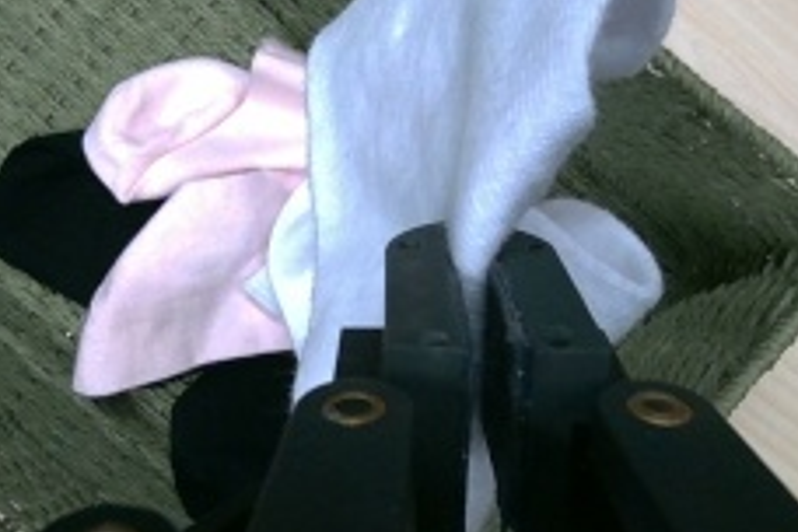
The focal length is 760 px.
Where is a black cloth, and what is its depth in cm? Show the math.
Location: (61, 229)
Edges: (19, 268), (90, 172)
Apparent size = √((90 - 19)² + (268 - 172)²) = 119 px
Real size ≈ 5.1 cm
Depth = focal length · real size / apparent size = 760 · 5.1 / 119 = 32.6 cm
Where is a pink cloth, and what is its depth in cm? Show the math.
Location: (194, 138)
Edges: (186, 370), (199, 62)
Apparent size = √((199 - 186)² + (370 - 62)²) = 308 px
Real size ≈ 12.9 cm
Depth = focal length · real size / apparent size = 760 · 12.9 / 308 = 31.8 cm
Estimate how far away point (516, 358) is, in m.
0.080
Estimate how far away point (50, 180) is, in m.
0.321
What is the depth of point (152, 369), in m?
0.305
